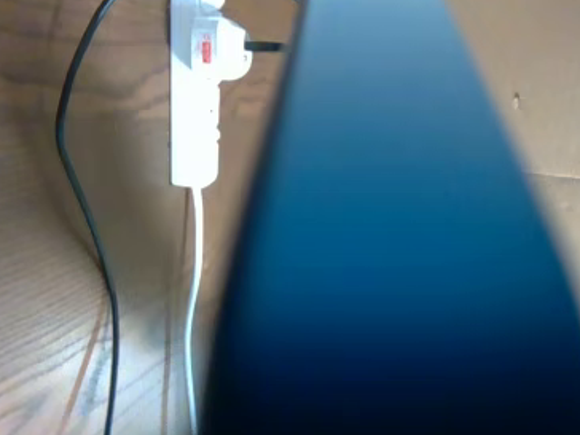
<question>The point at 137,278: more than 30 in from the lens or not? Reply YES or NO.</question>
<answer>NO.</answer>
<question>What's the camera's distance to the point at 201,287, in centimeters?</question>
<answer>60.3 cm.</answer>
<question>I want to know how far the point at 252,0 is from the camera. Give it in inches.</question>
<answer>26.8 in.</answer>
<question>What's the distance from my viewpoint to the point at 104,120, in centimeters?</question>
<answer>40.4 cm.</answer>
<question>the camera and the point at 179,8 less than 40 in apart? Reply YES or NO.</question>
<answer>YES.</answer>
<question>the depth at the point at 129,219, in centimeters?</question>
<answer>45.0 cm.</answer>
